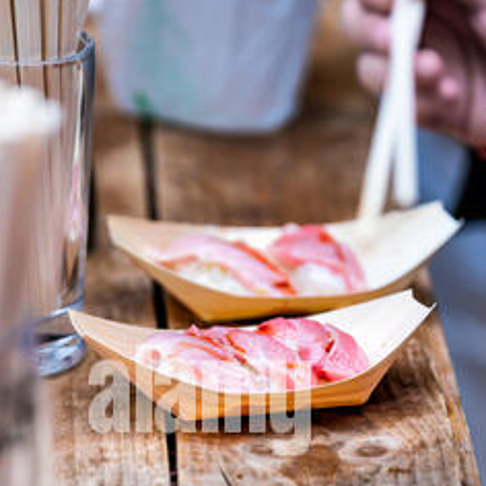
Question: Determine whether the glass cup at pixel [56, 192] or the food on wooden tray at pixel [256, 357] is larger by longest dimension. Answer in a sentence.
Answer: The glass cup wins.

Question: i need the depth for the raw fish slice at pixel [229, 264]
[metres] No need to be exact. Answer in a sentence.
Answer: It's roughly 0.87 m from the lens.

